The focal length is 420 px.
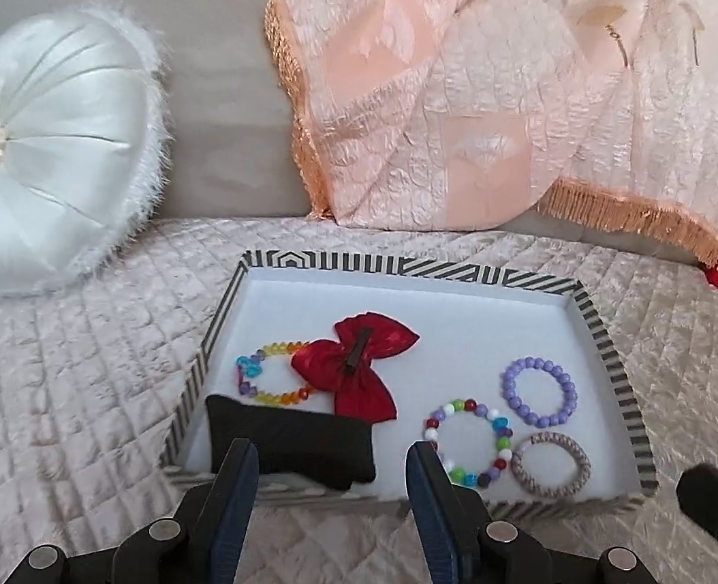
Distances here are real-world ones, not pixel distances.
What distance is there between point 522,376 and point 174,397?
0.283m

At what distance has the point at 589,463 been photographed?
0.255m

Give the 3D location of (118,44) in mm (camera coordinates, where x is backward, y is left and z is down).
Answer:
(-368, 265, -300)

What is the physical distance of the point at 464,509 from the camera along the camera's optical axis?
0.082 meters

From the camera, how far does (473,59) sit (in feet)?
1.386

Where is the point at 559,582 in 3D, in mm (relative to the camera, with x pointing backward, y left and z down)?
(-60, -41, 54)

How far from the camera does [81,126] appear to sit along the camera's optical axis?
34.7 cm

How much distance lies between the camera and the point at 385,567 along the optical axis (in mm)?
205

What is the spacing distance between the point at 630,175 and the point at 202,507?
0.560m

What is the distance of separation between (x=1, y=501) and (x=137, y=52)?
0.483 meters

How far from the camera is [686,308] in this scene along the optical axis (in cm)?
42.5

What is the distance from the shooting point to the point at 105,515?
21.3cm

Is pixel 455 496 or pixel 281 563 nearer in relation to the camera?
pixel 455 496

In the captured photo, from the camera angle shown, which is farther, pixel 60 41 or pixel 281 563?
pixel 60 41

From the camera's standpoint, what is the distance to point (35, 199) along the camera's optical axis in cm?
34.4

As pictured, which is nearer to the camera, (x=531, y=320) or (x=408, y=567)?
(x=408, y=567)

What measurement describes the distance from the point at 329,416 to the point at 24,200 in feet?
1.294

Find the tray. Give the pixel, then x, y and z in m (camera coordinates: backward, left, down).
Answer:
(618, 384), at (-0.289, -0.213, 0.066)
